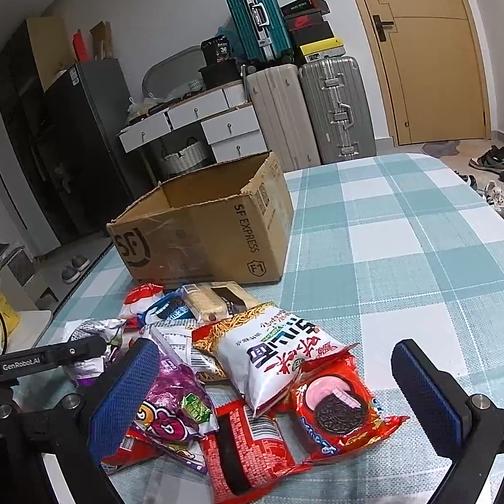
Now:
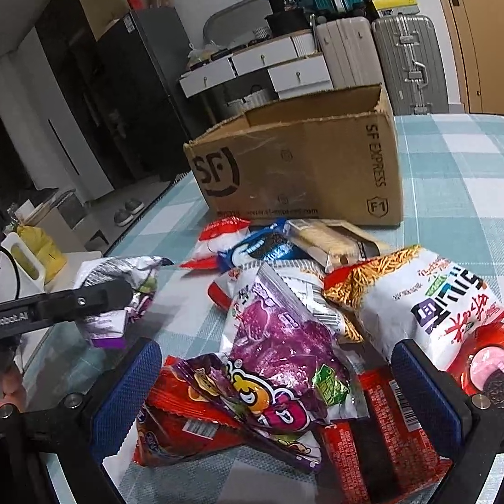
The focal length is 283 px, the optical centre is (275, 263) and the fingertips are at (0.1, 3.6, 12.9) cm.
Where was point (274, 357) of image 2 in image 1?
[156, 388]
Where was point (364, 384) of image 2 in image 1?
[228, 408]
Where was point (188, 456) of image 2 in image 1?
[119, 466]
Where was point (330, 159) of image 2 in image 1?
[212, 234]
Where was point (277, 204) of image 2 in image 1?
[181, 271]
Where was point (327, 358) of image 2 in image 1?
[196, 389]
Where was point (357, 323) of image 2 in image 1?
[219, 364]
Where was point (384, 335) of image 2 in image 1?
[233, 372]
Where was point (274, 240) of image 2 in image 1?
[175, 302]
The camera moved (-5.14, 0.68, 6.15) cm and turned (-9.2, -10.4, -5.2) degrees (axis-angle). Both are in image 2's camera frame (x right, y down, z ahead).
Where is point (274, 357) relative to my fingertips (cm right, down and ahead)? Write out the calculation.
Match in image 1: (156, 388)
Lens distortion: too large to triangulate
Depth ≈ 12.0 cm
Right of the camera = (x − centre x) × depth / focal length = (274 − 275) × 12.0 / 283 = 0.0 cm
Down from the camera = (y − centre y) × depth / focal length = (357 − 263) × 12.0 / 283 = 4.0 cm
Offset = (right, down, depth) − fingertips = (0.0, 4.0, 12.0) − (0.1, 3.6, 12.9) = (-0.1, 0.4, -0.9) cm
Would closing now pinch that exact spot? yes
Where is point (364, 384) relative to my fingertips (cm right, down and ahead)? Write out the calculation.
Match in image 1: (228, 408)
Lens distortion: too large to triangulate
Depth ≈ 12.6 cm
Right of the camera ≈ 4.4 cm
Down from the camera ≈ 6.0 cm
Offset = (right, down, depth) − fingertips = (4.4, 6.0, 12.6) − (0.1, 3.6, 12.9) = (4.3, 2.4, -0.3) cm
Would closing now pinch that exact spot? no
